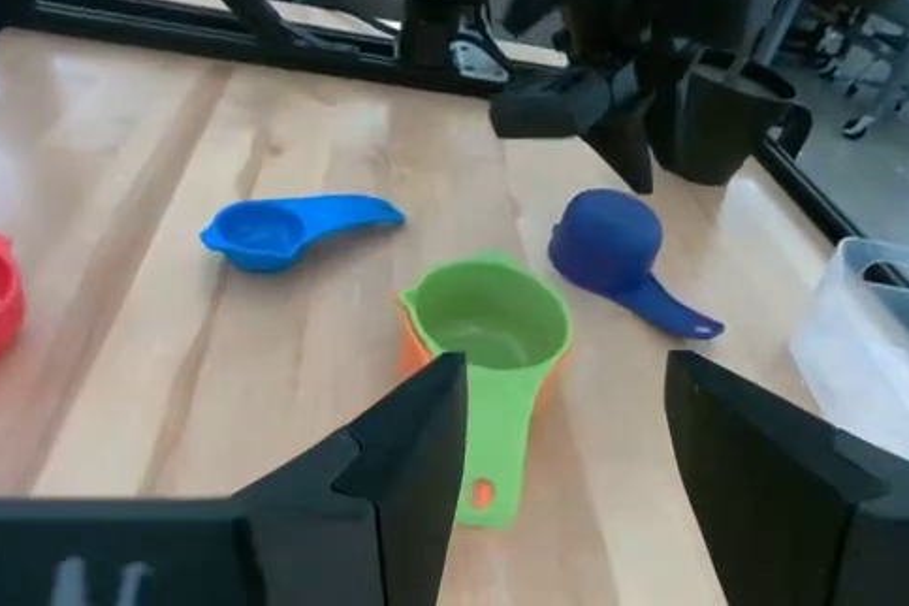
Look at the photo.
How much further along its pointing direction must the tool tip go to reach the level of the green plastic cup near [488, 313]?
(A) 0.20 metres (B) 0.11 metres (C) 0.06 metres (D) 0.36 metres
A
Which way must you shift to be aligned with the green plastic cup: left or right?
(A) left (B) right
A
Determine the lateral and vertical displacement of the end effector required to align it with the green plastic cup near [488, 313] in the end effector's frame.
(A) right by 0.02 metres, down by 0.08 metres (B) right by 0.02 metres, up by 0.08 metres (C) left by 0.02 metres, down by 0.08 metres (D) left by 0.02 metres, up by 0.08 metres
C
